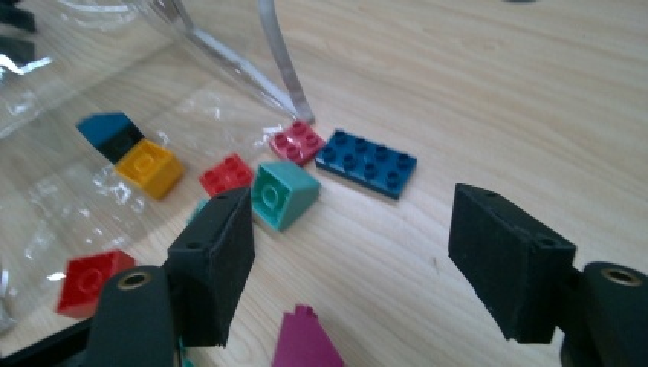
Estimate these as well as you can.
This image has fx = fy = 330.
Query: Can you estimate how long the dark blue plastic building brick at pixel (379,167) is (cm)?
Result: 5.9
Query: Camera distance of the dark blue plastic building brick at pixel (379,167) (cm)?
Result: 22.1
